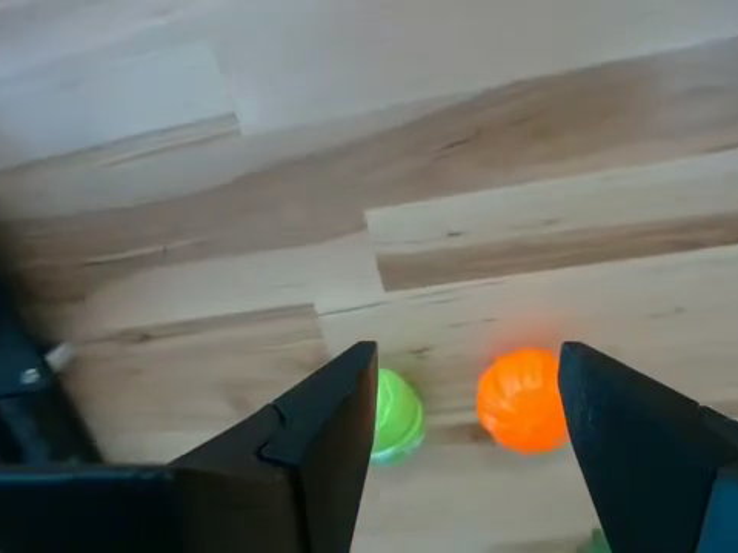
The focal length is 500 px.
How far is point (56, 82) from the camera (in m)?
0.229
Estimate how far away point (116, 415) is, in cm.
31.6
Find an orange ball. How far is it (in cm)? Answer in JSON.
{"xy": [518, 401], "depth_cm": 23.4}
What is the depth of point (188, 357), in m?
0.289
